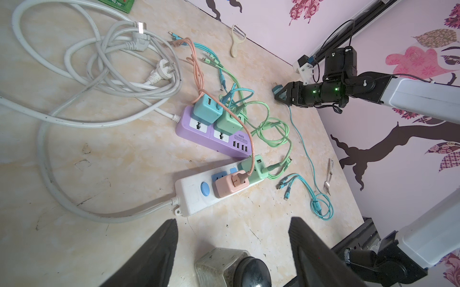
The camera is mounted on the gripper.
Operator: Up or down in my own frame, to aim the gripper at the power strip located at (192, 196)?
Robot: Down.
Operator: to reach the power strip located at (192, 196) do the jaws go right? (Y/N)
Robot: N.
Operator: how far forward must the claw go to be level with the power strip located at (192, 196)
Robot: 5 inches.
